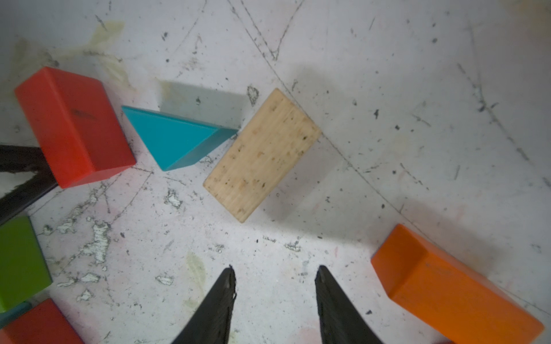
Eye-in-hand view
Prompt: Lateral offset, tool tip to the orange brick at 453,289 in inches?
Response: right: 3.3

